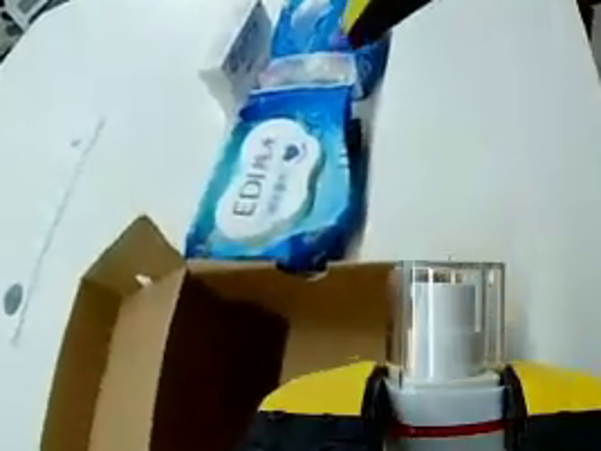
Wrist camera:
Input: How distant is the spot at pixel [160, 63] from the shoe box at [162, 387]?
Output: 47.5 centimeters
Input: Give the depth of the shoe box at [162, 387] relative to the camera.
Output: 24.3 centimeters
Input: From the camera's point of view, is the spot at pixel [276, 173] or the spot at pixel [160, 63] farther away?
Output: the spot at pixel [160, 63]
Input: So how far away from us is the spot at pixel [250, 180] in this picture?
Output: 36.7 centimeters
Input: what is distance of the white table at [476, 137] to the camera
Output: 35.2 centimeters
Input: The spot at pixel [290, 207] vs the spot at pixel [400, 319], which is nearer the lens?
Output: the spot at pixel [400, 319]
